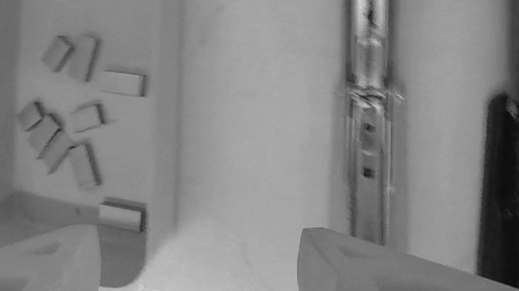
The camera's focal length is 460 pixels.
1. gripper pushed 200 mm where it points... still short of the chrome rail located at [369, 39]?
no
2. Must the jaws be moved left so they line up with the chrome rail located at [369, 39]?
no
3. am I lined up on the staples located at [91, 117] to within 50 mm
no
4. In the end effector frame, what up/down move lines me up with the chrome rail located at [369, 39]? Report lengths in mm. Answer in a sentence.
In the end effector frame, the vertical misalignment between the approach axis and the chrome rail located at [369, 39] is 2 mm up.
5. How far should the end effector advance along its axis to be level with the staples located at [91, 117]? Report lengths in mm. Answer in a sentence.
Only counting the approach direction, the staples located at [91, 117] is forward of the fingertip plane by 163 mm.
